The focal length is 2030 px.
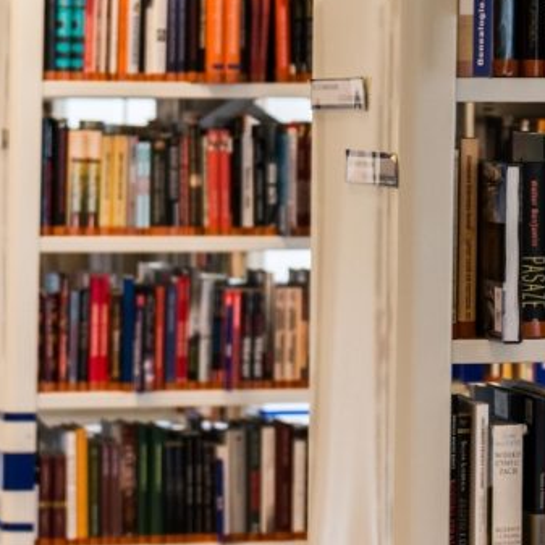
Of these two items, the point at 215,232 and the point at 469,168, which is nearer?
the point at 469,168

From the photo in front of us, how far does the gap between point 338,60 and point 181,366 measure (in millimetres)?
1922

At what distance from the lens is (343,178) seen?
3.10 meters

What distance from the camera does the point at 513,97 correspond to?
9.58 feet

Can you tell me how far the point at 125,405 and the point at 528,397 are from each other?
2.02 m

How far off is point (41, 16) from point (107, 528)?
1.23 meters

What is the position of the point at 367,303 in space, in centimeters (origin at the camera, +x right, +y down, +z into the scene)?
(14, 5, 298)

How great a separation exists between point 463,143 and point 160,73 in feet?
6.57

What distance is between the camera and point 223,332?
493 cm

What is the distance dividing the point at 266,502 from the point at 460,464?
6.75 ft

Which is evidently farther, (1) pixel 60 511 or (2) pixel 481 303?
(1) pixel 60 511

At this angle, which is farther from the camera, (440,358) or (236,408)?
(236,408)

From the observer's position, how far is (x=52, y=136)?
4.85 metres

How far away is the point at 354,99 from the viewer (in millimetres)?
3009

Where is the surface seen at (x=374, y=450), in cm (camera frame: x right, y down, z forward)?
(15, 26, 297)

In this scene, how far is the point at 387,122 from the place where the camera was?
292 centimetres

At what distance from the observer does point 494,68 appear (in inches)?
115

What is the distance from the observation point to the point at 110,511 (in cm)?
491

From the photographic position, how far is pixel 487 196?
2.92 metres

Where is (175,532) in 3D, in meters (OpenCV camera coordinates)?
(-0.23, 0.63, 4.92)

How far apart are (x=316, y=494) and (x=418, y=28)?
0.78m
